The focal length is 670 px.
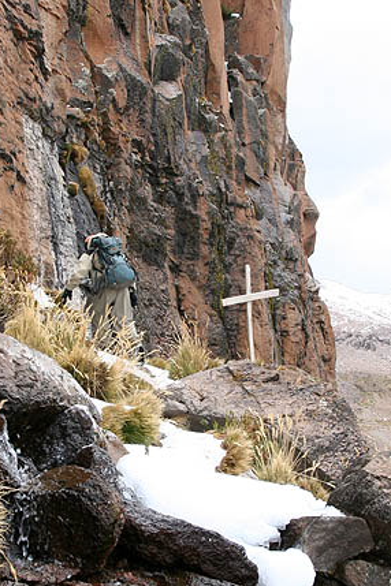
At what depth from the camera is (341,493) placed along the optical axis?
503cm

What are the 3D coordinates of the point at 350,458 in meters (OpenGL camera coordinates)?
(1.51, -1.63, -6.54)

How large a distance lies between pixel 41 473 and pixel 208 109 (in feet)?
62.8

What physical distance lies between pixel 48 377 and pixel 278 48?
29114 mm

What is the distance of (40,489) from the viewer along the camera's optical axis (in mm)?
3750

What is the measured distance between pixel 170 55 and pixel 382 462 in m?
16.3

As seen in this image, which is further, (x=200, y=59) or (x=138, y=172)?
(x=200, y=59)

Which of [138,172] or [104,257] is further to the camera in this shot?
[138,172]

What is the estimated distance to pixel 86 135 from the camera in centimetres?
1511

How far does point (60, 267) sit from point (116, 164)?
5287mm

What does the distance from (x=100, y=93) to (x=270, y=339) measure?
33.0 feet

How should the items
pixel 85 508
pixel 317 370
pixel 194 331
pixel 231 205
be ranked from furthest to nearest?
pixel 317 370 → pixel 231 205 → pixel 194 331 → pixel 85 508

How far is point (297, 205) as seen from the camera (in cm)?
2868

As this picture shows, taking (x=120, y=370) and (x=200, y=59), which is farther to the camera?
(x=200, y=59)

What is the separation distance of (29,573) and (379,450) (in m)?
3.79

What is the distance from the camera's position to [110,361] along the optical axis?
23.8 ft

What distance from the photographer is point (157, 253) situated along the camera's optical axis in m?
17.8

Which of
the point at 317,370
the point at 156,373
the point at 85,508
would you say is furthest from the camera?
the point at 317,370

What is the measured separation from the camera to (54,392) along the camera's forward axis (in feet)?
14.9

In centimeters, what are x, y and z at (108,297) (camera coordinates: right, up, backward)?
(-134, -8, -1026)

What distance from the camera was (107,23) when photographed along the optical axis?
1669cm

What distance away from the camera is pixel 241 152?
953 inches

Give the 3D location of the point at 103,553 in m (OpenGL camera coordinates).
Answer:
(-0.52, -1.47, -3.63)
